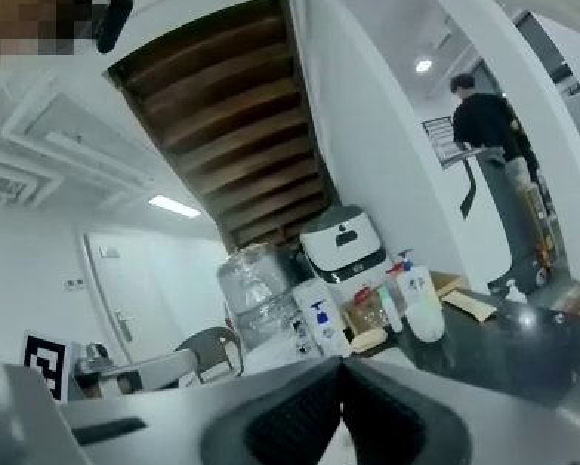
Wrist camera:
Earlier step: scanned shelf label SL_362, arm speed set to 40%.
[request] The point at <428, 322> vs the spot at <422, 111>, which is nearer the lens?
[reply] the point at <428, 322>
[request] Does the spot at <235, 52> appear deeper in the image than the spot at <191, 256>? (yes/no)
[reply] no
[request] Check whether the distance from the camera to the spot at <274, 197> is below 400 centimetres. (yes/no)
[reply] yes
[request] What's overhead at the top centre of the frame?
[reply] underside of a brown staircase
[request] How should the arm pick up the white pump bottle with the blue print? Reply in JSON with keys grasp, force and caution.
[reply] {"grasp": "from the sides, around the body below the pump", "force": "light to moderate", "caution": "keep it upright and don't press the pump or knock the items beside it"}
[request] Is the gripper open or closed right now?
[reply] The gripper looks closed, with its two dark fingertips meeting at the front.
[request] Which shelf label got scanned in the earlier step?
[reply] The scanned shelf label was SL_362.
